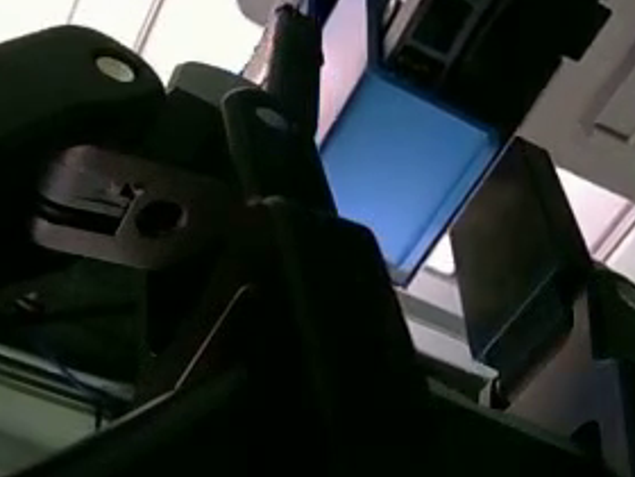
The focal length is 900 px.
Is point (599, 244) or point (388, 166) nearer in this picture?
point (388, 166)

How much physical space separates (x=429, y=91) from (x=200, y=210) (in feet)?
0.130

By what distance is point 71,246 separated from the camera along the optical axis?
0.102 metres

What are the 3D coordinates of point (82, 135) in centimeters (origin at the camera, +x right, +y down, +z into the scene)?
(-2.6, -1.1, 9.8)

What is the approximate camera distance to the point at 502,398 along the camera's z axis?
12.0 cm

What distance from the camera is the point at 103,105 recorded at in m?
0.099

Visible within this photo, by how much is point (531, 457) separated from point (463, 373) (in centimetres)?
27.5

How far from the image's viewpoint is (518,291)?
0.125 meters

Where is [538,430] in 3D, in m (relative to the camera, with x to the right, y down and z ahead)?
(0.023, 0.019, 0.092)

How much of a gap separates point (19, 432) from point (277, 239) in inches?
53.66

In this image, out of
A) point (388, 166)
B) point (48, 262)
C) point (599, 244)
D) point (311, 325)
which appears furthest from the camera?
point (599, 244)

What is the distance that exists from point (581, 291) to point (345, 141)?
3.8 centimetres

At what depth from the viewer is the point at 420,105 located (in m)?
0.123

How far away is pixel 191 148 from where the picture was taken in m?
0.108

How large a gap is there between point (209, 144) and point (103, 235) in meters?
0.017

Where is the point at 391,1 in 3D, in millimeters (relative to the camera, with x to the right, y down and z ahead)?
(11, -36, 132)

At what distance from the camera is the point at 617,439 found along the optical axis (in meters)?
0.090

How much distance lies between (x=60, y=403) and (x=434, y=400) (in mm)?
1304

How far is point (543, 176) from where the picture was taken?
0.138 meters

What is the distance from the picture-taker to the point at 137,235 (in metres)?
0.104

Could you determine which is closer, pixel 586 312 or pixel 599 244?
pixel 586 312

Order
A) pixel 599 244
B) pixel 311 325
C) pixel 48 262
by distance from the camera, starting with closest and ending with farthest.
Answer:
pixel 311 325 < pixel 48 262 < pixel 599 244
